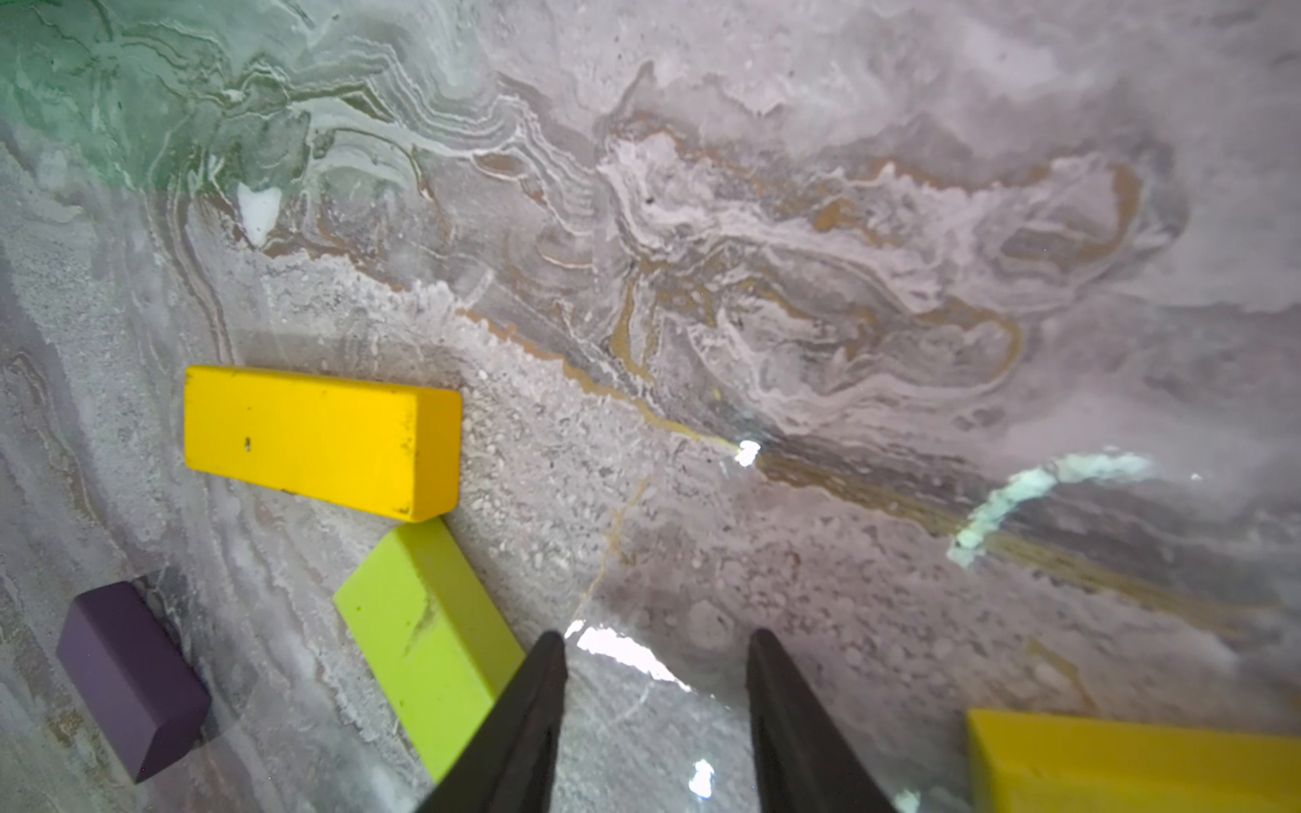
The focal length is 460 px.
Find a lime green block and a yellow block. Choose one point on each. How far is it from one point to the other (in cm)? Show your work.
Lime green block: at (427, 624), depth ≈ 11.0 cm
Yellow block: at (359, 444), depth ≈ 11.3 cm
Gap across the image ≈ 4.4 cm
Depth gap = 11.3 - 11.0 = 0.3 cm
Total distance = √(gap across the image² + depth gap²) = √(4.4² + 0.3²) = 4.4 cm
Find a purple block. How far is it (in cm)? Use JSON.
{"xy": [137, 684], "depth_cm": 15.6}
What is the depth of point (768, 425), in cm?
9.5
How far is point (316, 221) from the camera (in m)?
0.137
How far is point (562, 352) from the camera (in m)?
0.111
